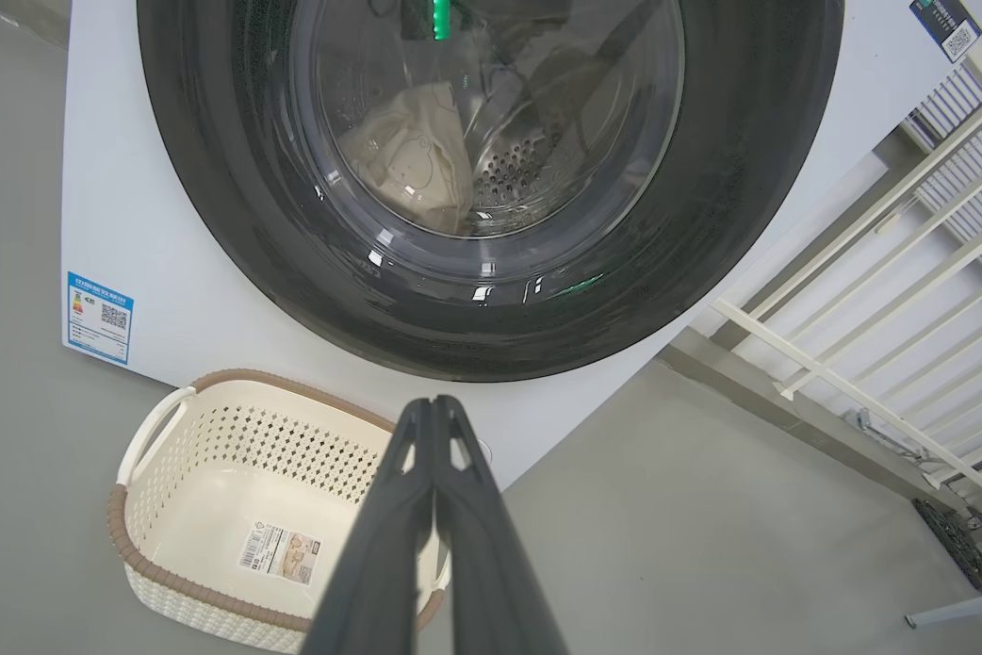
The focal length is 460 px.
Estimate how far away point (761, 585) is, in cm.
85.9
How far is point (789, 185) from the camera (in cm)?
31.6
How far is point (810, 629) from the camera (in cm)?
83.4
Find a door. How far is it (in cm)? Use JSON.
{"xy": [504, 310], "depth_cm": 41.1}
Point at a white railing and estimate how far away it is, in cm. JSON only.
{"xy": [909, 291], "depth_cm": 135.5}
